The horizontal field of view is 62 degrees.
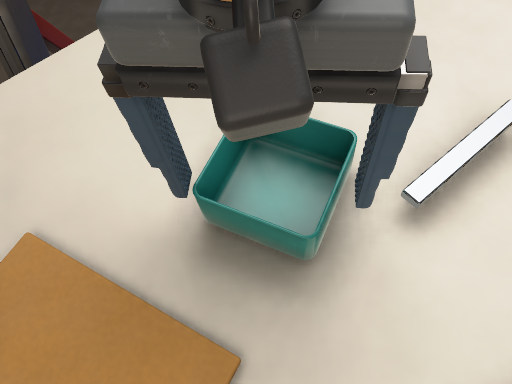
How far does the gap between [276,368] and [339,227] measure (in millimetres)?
123

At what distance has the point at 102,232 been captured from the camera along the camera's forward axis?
1.223 feet

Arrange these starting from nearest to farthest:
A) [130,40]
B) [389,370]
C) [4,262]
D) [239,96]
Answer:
1. [239,96]
2. [130,40]
3. [389,370]
4. [4,262]

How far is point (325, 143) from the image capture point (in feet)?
1.215

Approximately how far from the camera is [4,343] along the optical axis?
32.4 cm

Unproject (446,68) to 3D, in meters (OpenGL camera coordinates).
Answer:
(0.194, 0.126, -0.432)

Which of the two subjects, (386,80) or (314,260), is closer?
(386,80)

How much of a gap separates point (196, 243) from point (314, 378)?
141 millimetres

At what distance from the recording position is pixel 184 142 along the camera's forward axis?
1.356 ft

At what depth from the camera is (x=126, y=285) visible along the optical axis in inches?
13.68

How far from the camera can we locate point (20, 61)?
0.652 metres

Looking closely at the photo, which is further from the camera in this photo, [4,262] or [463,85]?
[463,85]

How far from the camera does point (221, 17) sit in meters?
0.154

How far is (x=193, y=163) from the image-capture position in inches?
15.77

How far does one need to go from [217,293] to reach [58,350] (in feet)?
0.412

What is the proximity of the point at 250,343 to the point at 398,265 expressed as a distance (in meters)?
0.131

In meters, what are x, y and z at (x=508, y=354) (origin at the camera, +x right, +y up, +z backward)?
(0.179, -0.115, -0.300)

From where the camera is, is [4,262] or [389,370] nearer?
[389,370]

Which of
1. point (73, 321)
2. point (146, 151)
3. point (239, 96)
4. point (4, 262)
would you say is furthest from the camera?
point (4, 262)

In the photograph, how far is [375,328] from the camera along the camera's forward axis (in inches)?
12.43

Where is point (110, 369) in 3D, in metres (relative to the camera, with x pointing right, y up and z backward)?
(-0.106, -0.130, -0.309)

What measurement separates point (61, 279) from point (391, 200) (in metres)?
0.284

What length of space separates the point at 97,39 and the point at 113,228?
0.251 metres
